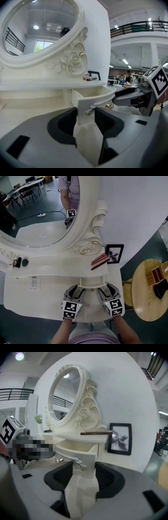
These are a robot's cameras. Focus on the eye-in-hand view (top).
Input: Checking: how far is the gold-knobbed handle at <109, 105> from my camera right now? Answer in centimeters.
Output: Looks like 11.8 centimeters.
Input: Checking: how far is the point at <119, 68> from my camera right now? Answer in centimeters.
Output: Looks like 402.8 centimeters.
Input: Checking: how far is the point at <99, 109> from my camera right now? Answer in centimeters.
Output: Looks like 8.6 centimeters.
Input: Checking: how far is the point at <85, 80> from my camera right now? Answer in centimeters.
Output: Looks like 20.5 centimeters.
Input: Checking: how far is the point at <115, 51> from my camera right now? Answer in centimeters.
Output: Looks like 256.4 centimeters.
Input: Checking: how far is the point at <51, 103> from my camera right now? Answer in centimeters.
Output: Looks like 16.8 centimeters.
